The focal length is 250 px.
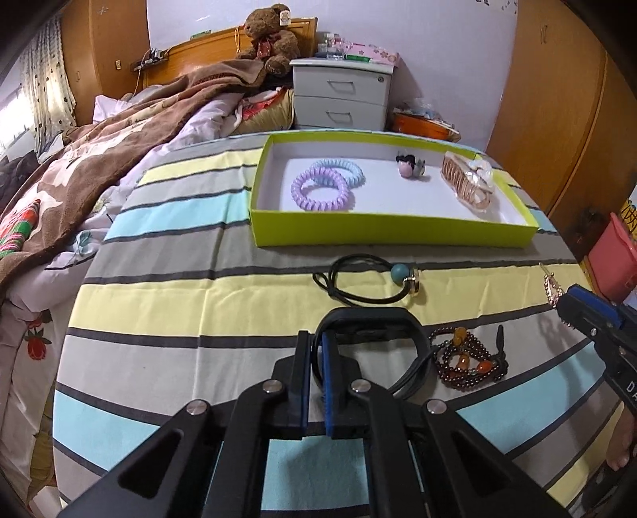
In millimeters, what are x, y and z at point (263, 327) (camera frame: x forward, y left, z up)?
(143, 31, -32)

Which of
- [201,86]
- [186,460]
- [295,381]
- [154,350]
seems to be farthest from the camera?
[201,86]

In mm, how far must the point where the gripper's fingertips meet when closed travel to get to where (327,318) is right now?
16

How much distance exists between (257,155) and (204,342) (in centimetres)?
23.1

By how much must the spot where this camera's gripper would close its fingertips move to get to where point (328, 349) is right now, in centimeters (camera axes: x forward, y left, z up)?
(-3.0, -0.6, 0.3)

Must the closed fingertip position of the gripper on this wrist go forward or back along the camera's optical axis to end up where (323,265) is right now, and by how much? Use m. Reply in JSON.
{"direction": "forward", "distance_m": 0.041}

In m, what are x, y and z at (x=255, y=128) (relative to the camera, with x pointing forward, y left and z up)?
(0.738, 0.209, 0.515)

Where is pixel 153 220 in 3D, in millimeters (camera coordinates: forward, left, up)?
(204, 162, 55)

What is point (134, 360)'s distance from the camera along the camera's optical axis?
0.401 feet

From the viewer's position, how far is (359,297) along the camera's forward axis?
15.2cm

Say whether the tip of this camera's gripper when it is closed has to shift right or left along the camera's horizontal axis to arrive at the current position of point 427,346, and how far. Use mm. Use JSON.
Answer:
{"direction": "right", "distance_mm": 61}

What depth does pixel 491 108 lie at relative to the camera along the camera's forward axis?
847 millimetres

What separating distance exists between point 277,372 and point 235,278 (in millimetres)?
90

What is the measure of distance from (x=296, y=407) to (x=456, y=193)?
0.267m

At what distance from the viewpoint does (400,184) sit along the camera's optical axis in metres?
0.235

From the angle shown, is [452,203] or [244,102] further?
[244,102]

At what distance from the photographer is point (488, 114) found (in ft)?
2.898

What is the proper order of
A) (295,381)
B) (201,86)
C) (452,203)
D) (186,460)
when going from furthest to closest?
(201,86), (452,203), (295,381), (186,460)

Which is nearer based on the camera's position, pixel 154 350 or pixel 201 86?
pixel 154 350

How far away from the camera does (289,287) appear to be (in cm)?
16.0

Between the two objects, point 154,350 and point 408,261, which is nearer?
point 154,350

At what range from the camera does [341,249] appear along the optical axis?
7.09 inches

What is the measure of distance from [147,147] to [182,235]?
51.5cm

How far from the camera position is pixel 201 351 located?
0.430ft

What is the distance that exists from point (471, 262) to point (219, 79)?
1.036 meters

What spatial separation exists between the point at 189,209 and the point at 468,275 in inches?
10.10

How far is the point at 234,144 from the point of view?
297 millimetres
